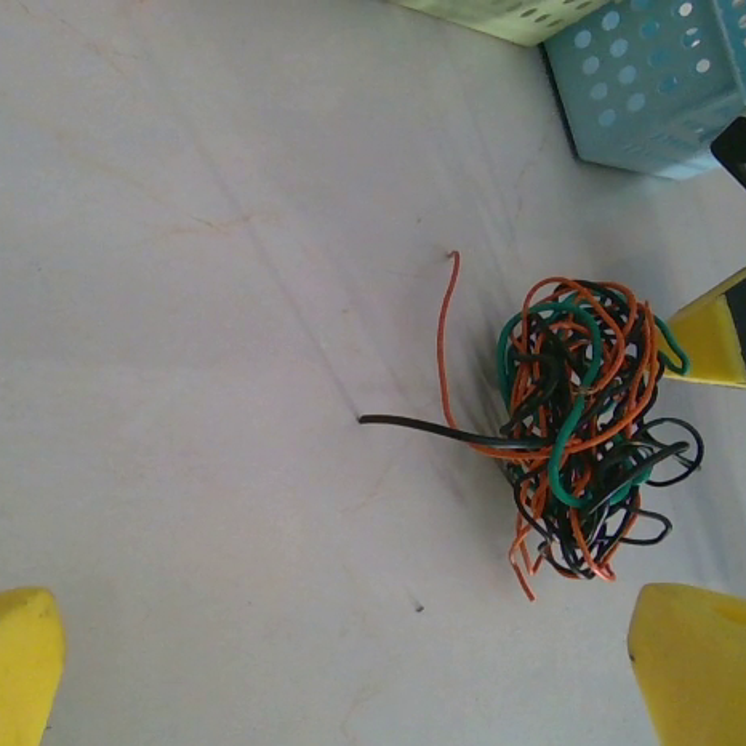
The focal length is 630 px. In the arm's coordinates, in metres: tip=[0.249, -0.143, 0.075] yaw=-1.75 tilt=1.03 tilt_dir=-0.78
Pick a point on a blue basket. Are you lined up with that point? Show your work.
Blue basket: pixel (663, 71)
Going straight down, the gripper lands at: (150, 614)
Offset right in the picture: about 0.216 m
Offset up in the picture: about 0.250 m
Picture right, in the arm's axes = (cos(yaw), sin(yaw)) = (cos(-1.75), sin(-1.75)) = (-0.178, -0.984)
Picture up, in the arm's axes = (-sin(yaw), cos(yaw)) = (0.984, -0.178)
Move = offset right * picture right + offset up * picture up = 0.216 * (-0.178, -0.984) + 0.250 * (0.984, -0.178) = (0.208, -0.257) m
Goal = tip + move = (0.249, -0.143) + (0.208, -0.257) = (0.457, -0.400) m
Length of the move = sqrt(0.208^2 + (-0.257)^2) = 0.331 m
Lined up (within 0.02 m)? 0.331 >= 0.02, so no
